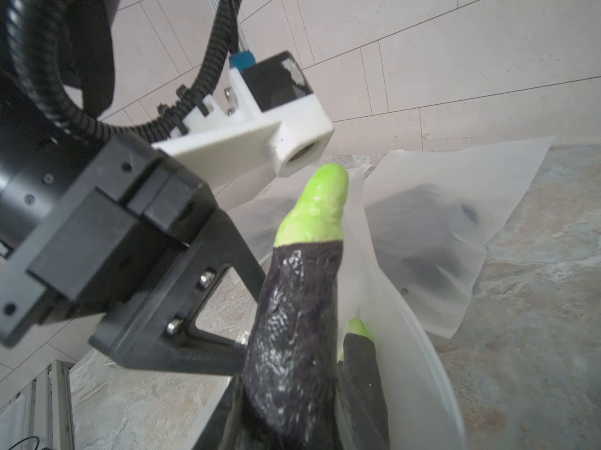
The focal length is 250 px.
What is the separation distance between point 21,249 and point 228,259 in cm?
6.6

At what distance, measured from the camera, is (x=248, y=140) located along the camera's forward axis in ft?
0.418

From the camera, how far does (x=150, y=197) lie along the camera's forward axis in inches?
3.30

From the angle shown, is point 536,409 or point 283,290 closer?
point 283,290

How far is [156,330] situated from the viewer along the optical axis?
9.9 centimetres

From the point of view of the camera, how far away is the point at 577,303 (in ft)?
0.784

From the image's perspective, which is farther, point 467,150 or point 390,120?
point 390,120

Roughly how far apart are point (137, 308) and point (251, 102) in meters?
0.102

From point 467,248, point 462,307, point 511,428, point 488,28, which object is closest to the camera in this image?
point 511,428

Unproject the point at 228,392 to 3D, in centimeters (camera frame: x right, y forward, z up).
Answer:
(-2.2, 7.5, -4.8)

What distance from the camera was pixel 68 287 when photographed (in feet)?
0.242

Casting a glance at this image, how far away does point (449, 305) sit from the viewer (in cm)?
27.8

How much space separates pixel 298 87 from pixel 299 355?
119 millimetres

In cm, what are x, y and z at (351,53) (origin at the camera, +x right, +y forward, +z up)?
(9.7, 51.9, 31.2)

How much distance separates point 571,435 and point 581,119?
390mm

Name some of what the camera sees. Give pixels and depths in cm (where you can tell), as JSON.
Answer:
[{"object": "clear zip-top bag", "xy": [416, 351]}, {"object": "eggplant", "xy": [300, 312], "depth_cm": 7.7}]

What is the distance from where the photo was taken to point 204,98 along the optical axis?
0.135 metres

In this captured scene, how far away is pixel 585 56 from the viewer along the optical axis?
0.348 meters
